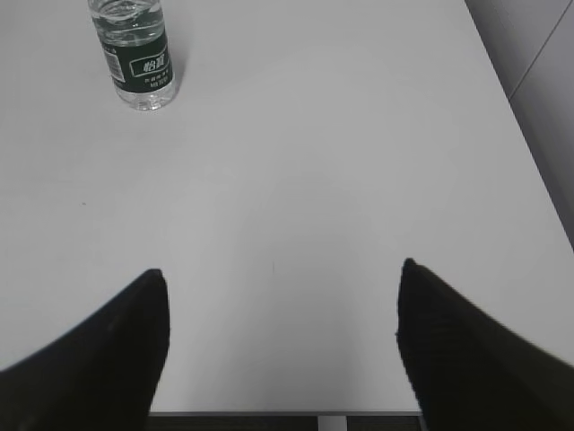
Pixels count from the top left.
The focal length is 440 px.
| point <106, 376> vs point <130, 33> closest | point <106, 376> |
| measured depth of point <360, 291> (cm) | 35 |
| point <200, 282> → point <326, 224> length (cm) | 12 |
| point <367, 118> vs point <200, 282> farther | point <367, 118> |
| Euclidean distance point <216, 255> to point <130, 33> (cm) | 20 |
